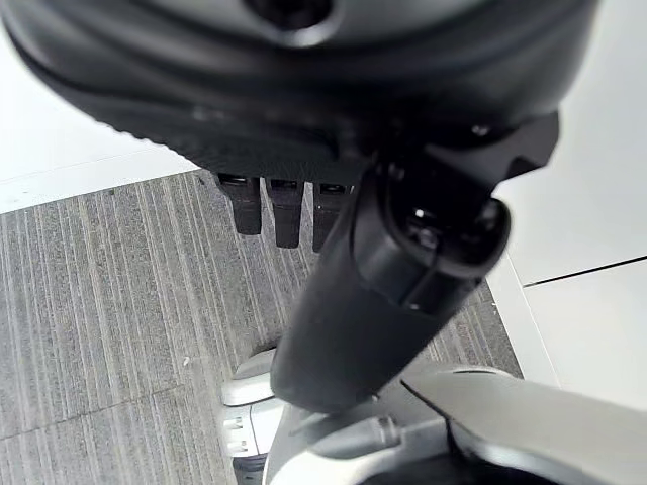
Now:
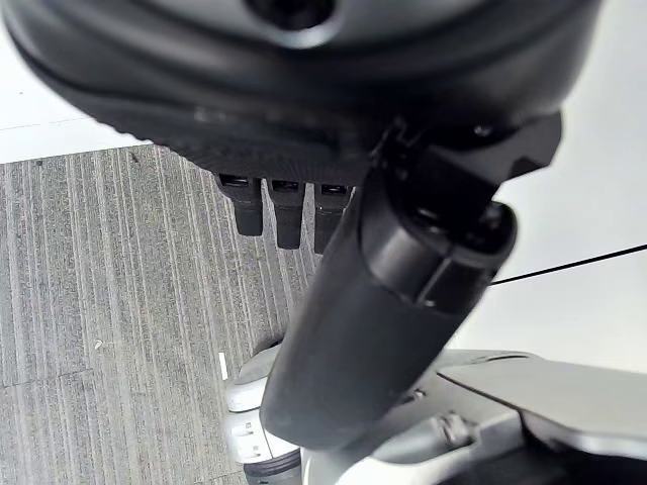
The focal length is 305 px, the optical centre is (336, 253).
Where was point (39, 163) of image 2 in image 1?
[111, 192]
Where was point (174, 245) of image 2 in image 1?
[245, 260]
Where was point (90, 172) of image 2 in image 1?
[161, 197]
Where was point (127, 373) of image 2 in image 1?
[216, 386]
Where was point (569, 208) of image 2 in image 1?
out of view
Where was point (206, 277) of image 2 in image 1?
[278, 288]
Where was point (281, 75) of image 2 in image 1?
on the gripper
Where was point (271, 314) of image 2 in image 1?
hidden
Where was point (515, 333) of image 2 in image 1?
[605, 320]
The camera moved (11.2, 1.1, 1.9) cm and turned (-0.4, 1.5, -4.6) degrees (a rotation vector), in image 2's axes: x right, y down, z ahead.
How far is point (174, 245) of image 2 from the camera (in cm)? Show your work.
In image 1: (245, 260)
Lens distortion: small
Corrected for the turn = (245, 260) rotated by (0.4, -1.5, 4.6) degrees = (236, 250)
Disparity in x = 236 - 174 = 62 px
Pixels from centre = 236 - 336 = -100 px
Depth = (focal length × move right - pixels from centre × move ahead) / disparity = (305 × 11.2 - (-100) × 1.9) / 62 = (3416 - (-190)) / 62 = 3606 / 62 = 58.2 cm
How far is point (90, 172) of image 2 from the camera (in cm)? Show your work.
In image 1: (161, 197)
Lens distortion: small
Corrected for the turn = (161, 197) rotated by (0.4, -1.5, 4.6) degrees = (155, 179)
Disparity in x = 155 - 90 = 65 px
Pixels from centre = 155 - 336 = -181 px
Depth = (focal length × move right - pixels from centre × move ahead) / disparity = (305 × 11.2 - (-181) × 1.9) / 65 = (3416 - (-343.9)) / 65 = 3759.9 / 65 = 57.8 cm
